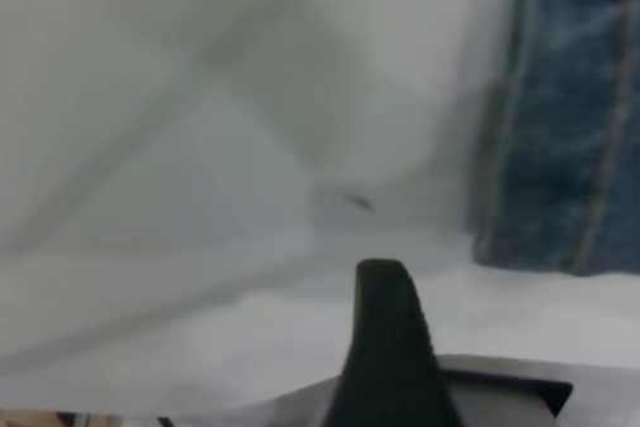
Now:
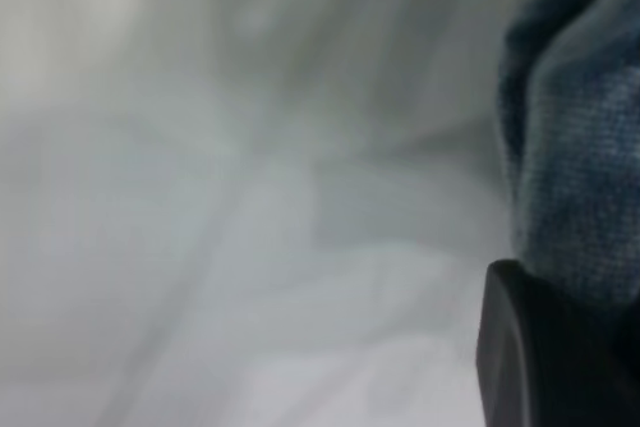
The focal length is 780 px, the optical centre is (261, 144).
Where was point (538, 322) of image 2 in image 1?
on the gripper
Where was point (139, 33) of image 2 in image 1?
out of view
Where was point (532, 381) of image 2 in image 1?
on the gripper
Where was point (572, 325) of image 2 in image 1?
on the gripper
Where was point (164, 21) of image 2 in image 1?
out of view
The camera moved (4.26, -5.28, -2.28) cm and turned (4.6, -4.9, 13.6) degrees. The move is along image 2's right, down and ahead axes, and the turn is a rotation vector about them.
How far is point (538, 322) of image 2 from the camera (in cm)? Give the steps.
Same point in image 1: it moves with the camera, so can't triangulate
Depth by eye ≈ 10.4 cm
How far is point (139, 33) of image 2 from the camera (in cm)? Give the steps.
Same point in image 1: out of view, so can't triangulate
Depth by eye ≈ 12.6 cm
